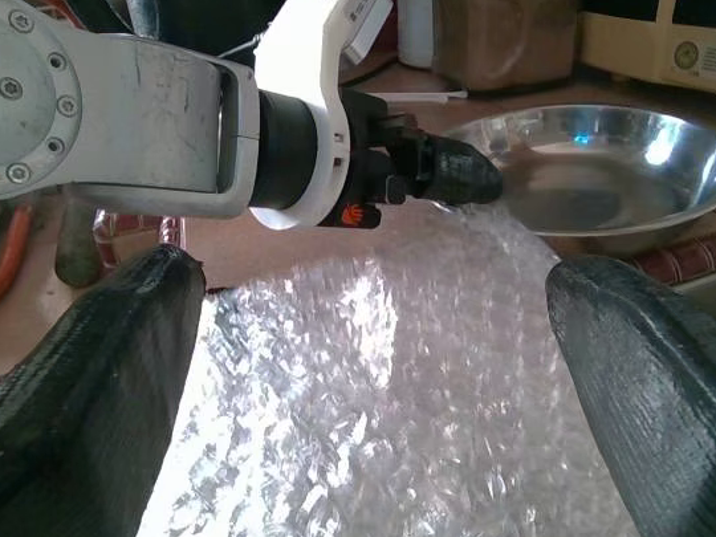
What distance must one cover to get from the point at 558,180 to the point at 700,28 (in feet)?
0.53

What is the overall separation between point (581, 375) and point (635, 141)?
284mm

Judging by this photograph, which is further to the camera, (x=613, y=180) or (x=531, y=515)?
(x=613, y=180)

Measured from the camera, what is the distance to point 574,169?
0.34m

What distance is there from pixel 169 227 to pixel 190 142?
0.635ft

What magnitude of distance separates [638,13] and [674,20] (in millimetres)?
37

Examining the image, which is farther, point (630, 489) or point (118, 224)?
point (118, 224)

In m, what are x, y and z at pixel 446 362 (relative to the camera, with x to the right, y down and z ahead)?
(0.025, 0.027, 0.156)

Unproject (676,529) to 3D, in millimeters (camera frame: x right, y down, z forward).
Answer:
(39, 32, 67)

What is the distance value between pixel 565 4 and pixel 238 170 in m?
0.40

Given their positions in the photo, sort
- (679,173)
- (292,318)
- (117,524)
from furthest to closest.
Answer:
(679,173) → (292,318) → (117,524)

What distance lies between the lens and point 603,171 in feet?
1.07

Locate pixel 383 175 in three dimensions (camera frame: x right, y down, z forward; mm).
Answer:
(11, -40, 226)

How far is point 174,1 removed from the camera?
41.2 cm

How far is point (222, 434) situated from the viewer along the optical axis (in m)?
0.16

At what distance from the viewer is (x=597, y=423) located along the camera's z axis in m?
0.09

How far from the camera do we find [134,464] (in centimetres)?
6.9

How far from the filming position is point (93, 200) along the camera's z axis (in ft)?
0.53

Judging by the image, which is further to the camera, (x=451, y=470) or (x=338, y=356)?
(x=338, y=356)

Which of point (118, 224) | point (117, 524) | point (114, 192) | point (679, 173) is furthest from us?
point (118, 224)

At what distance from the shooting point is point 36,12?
13.8cm

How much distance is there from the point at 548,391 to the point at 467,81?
1.345 ft

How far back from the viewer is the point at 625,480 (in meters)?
0.08
